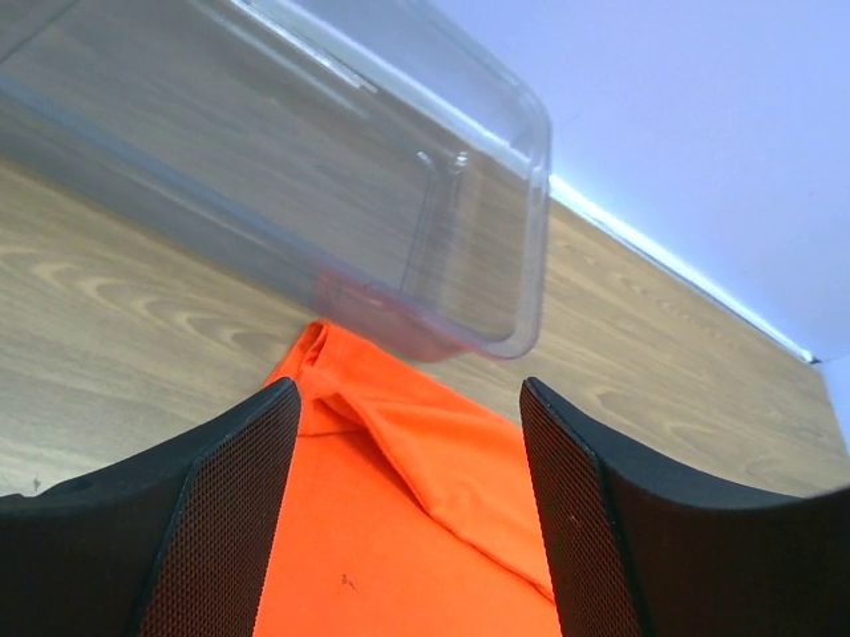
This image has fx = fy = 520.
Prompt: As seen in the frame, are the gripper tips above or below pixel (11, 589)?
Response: above

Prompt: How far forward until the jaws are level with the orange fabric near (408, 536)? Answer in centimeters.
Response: 2.2 cm

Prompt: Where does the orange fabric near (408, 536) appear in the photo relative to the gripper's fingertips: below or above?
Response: below

